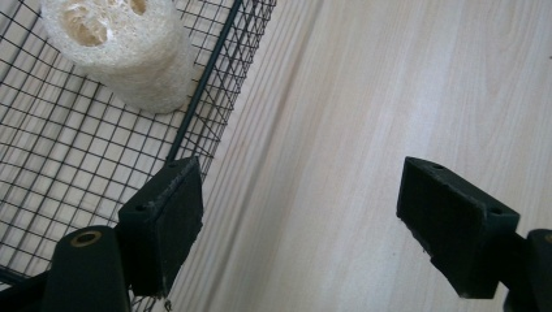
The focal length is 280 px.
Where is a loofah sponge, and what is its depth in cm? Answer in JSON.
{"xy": [121, 37], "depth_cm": 14.0}
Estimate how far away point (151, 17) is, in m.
0.142
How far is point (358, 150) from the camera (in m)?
0.208
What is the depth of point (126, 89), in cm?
16.8
